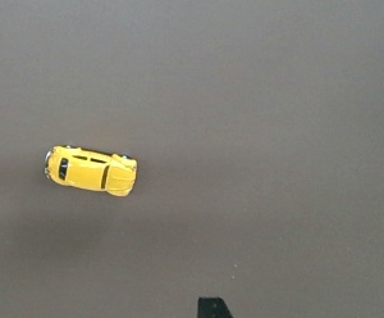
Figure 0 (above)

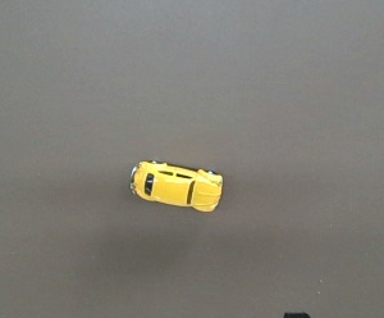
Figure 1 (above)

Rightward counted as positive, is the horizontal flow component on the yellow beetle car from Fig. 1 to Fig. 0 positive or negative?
negative
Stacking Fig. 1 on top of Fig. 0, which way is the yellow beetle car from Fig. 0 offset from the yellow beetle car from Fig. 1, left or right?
left
